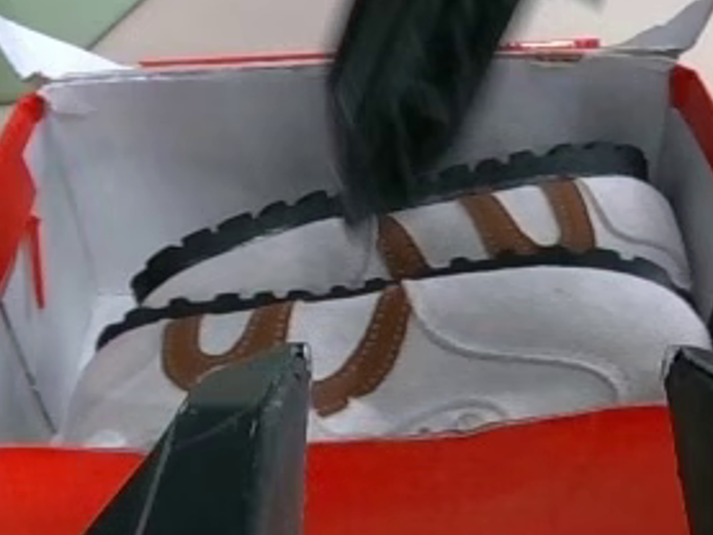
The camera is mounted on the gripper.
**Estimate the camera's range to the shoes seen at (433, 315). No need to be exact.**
21 centimeters

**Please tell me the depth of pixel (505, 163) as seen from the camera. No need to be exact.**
27 centimeters

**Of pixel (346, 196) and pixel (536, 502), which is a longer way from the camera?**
Pixel (346, 196)

